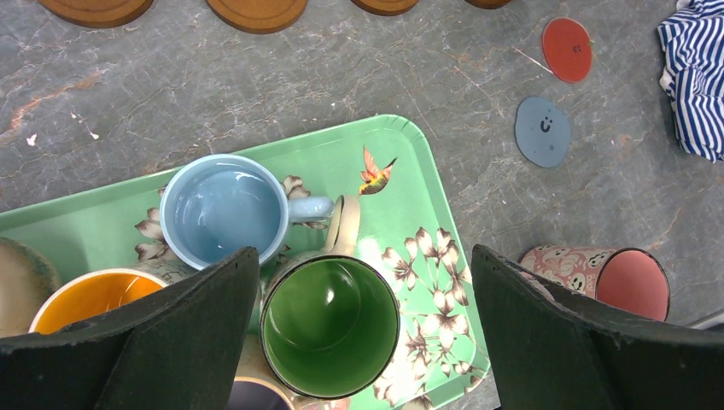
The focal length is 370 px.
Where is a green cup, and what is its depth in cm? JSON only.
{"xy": [330, 312], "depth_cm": 36.1}
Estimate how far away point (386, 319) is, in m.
0.291
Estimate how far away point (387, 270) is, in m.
0.391
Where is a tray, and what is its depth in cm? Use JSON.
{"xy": [91, 230], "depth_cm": 32.4}
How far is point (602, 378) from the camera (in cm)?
6.6
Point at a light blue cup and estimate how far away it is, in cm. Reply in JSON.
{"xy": [227, 208], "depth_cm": 35.0}
